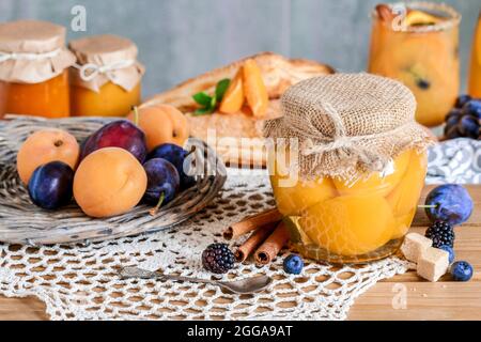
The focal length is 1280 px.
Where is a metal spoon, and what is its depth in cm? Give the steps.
Position in the image: (225, 284)
Edges: (119, 271), (267, 285)
Size in pixels = √((267 − 119)² + (285 − 271)²) = 149 px
True size ≈ 9.7 cm
Depth = focal length × true size ÷ size in pixels = 1280 × 9.7 ÷ 149 = 83.3 cm
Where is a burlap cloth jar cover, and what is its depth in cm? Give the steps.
Position in the image: (347, 125)
Edges: (264, 127), (422, 127)
Size in pixels = 422 − 264 = 158 px
True size ≈ 10.3 cm
Depth = focal length × true size ÷ size in pixels = 1280 × 10.3 ÷ 158 = 83.4 cm
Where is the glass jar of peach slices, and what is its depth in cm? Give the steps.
Position in the image: (347, 166)
Edges: (345, 262), (347, 74)
Size in pixels = √((347 − 345)² + (262 − 74)²) = 188 px
True size ≈ 12.3 cm
Depth = focal length × true size ÷ size in pixels = 1280 × 12.3 ÷ 188 = 83.7 cm
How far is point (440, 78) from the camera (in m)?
1.214
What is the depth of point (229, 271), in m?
0.859
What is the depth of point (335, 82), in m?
0.874
